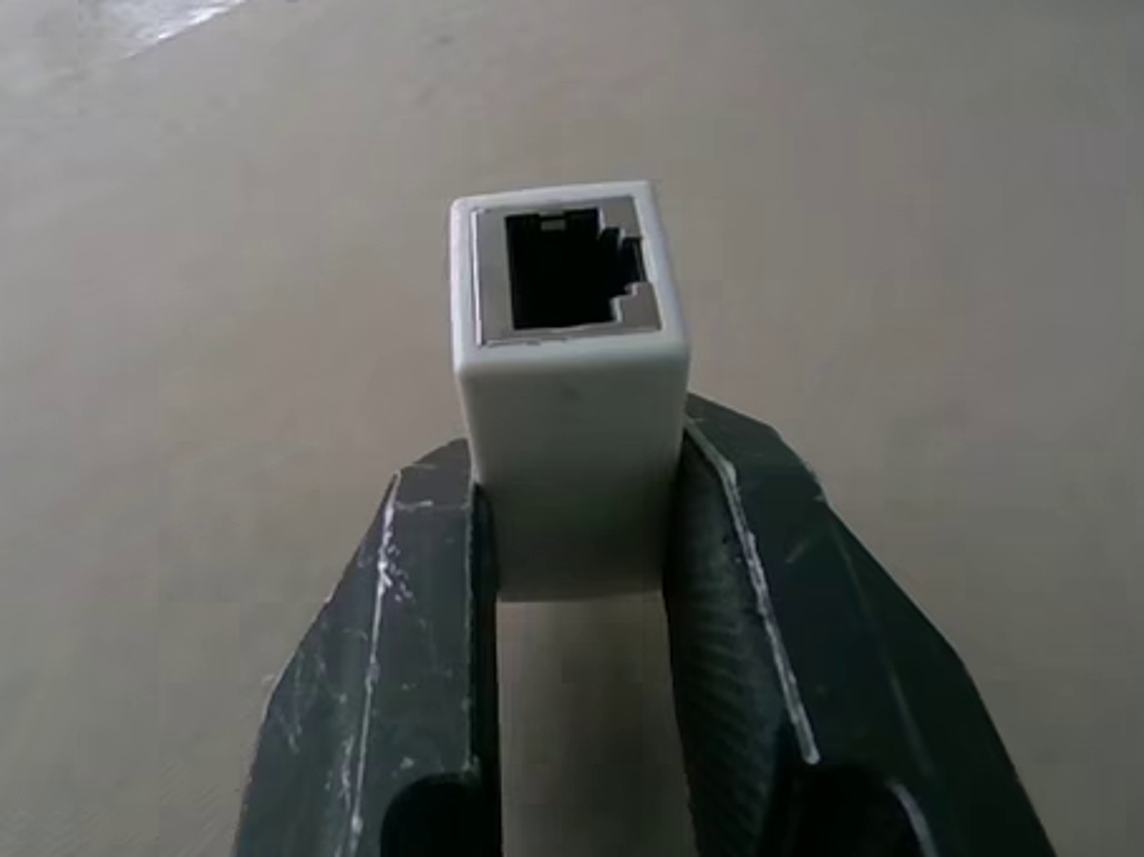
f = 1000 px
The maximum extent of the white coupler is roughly 38mm.
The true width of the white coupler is 18mm.
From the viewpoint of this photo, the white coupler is 77mm away.
